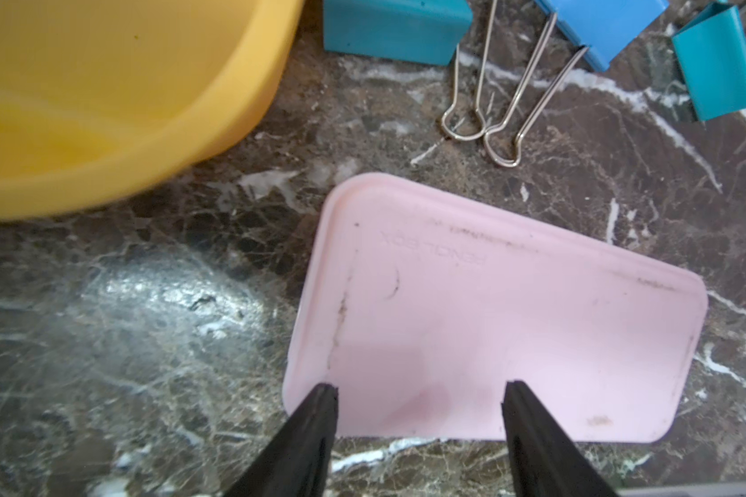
In the plane normal to the approach direction, the tool must move to align with the pink box near (501, 324) by 3.3 cm right and 0.3 cm up.
To line the gripper up with the yellow tray near (130, 179) in its own frame, it must move 7.3 cm up.
The gripper's remaining advance to be level with the pink box near (501, 324) is 2.9 cm.
You point straight at the clips near (393, 27) after moving 0.9 cm left and 10.0 cm up.
To bring the tool in line with the yellow tray near (130, 179), nudge it left.
